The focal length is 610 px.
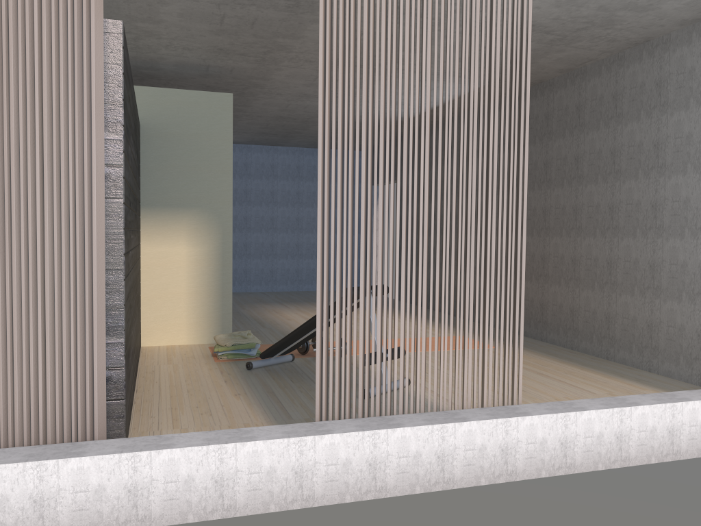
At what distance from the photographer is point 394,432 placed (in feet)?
8.89

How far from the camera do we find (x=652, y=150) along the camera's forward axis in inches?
199

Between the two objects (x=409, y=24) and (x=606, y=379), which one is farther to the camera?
(x=606, y=379)

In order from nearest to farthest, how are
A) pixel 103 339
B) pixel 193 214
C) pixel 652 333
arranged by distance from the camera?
pixel 103 339 → pixel 652 333 → pixel 193 214

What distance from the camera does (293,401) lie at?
406 centimetres

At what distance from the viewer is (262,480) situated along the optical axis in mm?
2538

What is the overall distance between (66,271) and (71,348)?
314 millimetres

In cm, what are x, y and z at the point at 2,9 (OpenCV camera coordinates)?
(-135, -98, 235)

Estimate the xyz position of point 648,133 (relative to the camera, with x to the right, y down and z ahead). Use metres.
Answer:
(2.50, -1.09, 5.09)

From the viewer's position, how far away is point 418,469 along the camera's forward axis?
9.04 ft

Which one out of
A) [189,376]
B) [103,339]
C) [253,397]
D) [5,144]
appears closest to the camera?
[5,144]

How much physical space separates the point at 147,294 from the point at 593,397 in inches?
161

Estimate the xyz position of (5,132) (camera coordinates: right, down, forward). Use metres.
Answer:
(-1.35, -0.51, 2.37)

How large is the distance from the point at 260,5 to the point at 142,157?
7.13 feet

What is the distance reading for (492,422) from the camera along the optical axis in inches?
113

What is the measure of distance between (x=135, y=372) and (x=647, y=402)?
3.42 metres

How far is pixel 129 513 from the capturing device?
2383 millimetres

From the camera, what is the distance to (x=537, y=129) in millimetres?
6566

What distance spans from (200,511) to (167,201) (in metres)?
4.01

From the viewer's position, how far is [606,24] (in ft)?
15.4

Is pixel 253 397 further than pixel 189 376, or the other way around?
pixel 189 376

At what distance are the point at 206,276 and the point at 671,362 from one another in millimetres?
4256

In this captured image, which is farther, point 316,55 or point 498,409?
point 316,55
